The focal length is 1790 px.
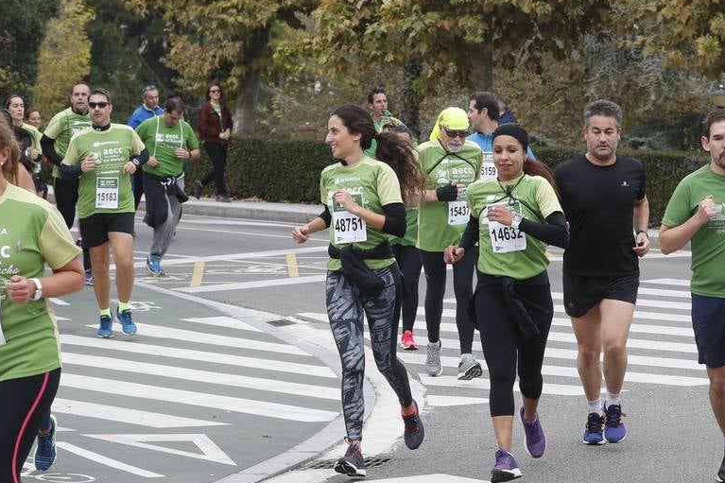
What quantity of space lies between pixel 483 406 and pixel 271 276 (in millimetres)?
8711

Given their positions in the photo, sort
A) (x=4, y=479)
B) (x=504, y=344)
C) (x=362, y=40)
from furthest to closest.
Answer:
(x=362, y=40), (x=504, y=344), (x=4, y=479)

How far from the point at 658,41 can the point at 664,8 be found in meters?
1.08

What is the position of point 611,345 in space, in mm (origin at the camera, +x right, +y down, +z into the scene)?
(1337, 560, 9573)

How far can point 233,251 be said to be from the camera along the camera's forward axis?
76.0 feet

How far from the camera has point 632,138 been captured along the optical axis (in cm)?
4085

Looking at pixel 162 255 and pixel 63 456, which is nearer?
pixel 63 456

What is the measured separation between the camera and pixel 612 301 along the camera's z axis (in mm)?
9549

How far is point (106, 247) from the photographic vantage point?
14.0 metres

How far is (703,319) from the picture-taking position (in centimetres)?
878

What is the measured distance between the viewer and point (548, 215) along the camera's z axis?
9014mm

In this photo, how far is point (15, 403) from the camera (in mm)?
6339

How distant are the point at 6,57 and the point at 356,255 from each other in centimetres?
4510

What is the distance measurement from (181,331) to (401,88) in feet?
88.2

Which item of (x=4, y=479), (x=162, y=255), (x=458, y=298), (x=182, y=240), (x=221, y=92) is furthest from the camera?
(x=221, y=92)

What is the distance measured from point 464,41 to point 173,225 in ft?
42.8

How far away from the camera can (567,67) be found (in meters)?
39.3

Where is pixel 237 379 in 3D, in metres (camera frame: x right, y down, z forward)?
(-0.87, 0.97, 12.63)

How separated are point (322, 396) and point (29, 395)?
18.8ft

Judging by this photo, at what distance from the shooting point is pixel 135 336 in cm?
1461

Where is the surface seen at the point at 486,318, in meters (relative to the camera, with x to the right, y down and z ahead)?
(0.63, 0.39, 9.09)

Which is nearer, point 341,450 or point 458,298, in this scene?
point 341,450

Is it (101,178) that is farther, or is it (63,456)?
(101,178)
